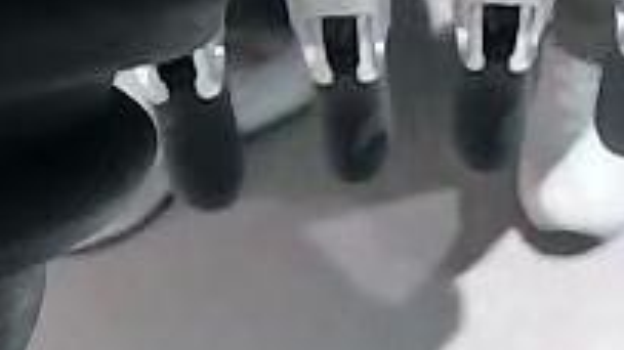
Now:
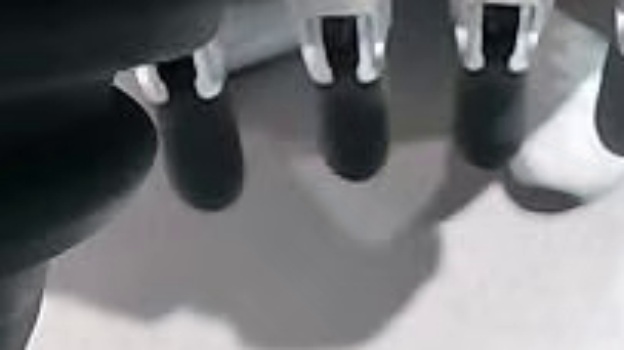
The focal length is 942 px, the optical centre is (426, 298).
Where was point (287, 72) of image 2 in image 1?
[294, 131]
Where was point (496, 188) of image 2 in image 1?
[513, 234]
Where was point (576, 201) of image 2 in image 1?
[596, 240]
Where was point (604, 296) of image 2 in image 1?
out of view
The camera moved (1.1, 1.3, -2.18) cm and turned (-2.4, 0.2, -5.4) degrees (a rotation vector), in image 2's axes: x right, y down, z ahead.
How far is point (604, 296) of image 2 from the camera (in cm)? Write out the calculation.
In image 1: out of view, so can't triangulate
Depth: about 60.8 cm
